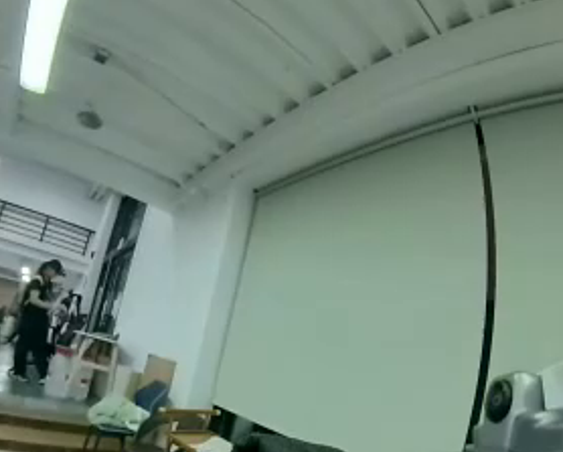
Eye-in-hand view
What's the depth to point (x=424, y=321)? 1.35 meters
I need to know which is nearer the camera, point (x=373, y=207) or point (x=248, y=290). point (x=373, y=207)
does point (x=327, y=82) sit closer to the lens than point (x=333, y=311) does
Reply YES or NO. NO
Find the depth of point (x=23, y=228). 4.14 meters
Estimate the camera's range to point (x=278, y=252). 2.23 meters
